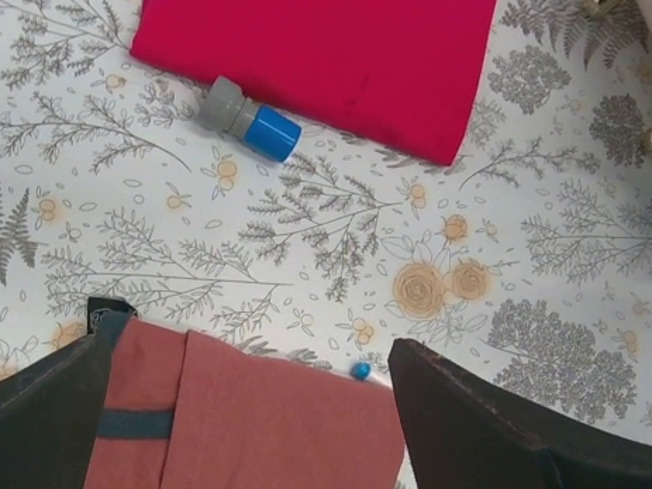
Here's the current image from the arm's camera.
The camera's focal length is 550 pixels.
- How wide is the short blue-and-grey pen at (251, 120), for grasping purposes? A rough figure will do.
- 27 mm
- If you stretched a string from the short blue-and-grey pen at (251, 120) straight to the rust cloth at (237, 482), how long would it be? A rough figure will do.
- 222 mm
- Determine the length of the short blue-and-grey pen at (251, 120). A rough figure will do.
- 64 mm
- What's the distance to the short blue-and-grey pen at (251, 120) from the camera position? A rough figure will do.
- 351 mm
